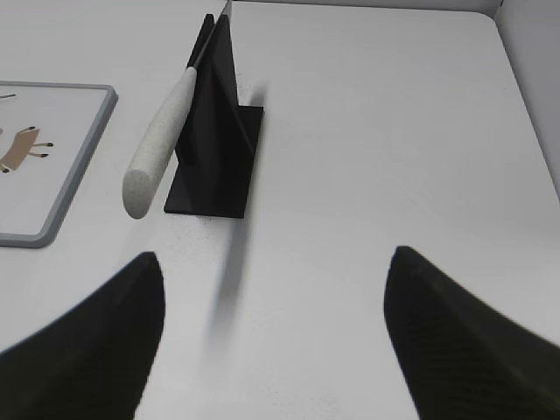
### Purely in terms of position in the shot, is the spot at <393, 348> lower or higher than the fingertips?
In the shot, the spot at <393, 348> appears lower than the fingertips.

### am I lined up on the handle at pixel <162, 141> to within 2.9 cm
Nope.

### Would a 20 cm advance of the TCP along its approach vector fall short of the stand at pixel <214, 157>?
Yep.

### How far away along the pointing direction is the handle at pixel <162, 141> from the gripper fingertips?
Looking down the gripper's axis, the fingertips are behind the handle at pixel <162, 141> by 16.6 cm.

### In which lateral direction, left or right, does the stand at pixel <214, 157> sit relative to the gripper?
To grasp the stand at pixel <214, 157>, the jaws have to slide left.

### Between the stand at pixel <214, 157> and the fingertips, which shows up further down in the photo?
The fingertips are further down in the photo.

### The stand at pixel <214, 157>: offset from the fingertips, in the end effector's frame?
In the end effector's own frame, reaching the stand at pixel <214, 157> takes a move of 5.4 cm left, 6.3 cm down and 28.2 cm forward.

